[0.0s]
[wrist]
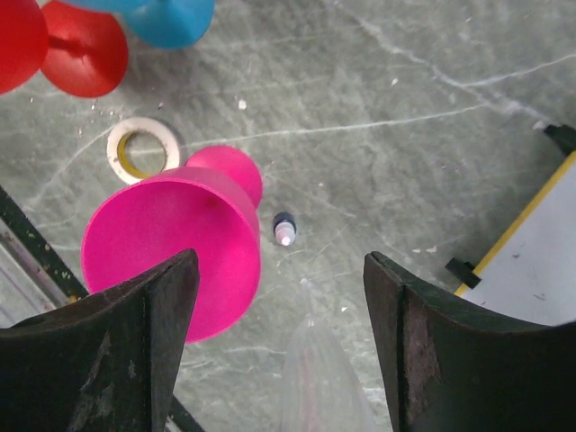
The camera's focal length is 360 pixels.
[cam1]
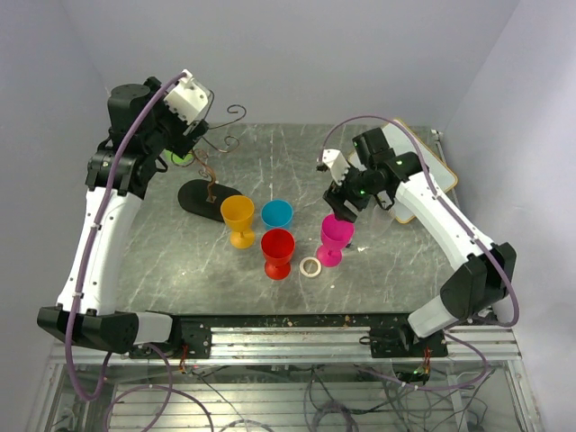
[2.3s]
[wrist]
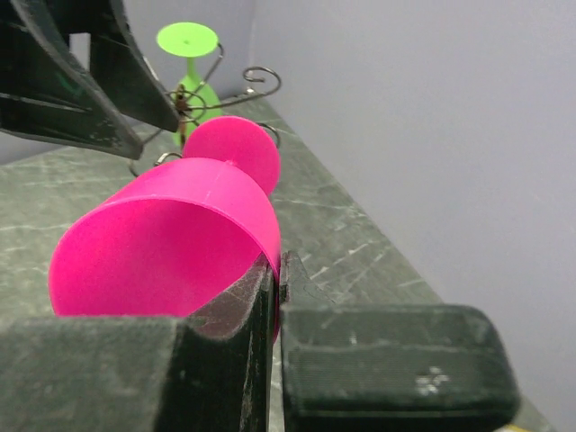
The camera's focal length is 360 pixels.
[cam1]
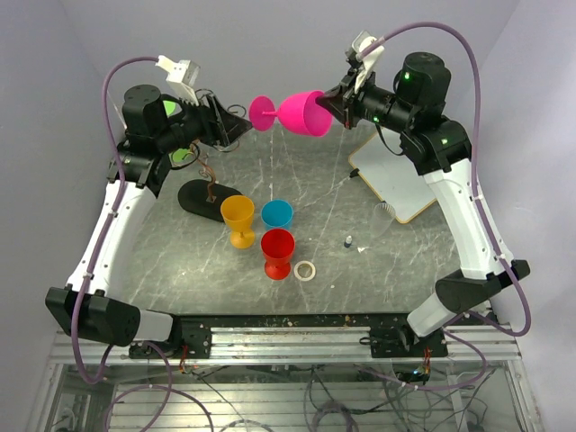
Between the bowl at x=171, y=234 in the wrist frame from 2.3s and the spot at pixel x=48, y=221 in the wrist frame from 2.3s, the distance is 23.7 in.
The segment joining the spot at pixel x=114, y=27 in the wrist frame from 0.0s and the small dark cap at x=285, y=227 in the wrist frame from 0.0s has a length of 8.2 in.
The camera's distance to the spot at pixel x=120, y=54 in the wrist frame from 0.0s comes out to 11.1 in.
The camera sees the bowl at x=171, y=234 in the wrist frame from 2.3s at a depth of 6.9 in.
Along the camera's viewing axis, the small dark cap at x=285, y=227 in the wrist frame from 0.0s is 11.7 in out.
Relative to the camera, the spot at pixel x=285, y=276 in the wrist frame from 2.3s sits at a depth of 4.3 in.
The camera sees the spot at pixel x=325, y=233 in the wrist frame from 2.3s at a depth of 28.8 in.
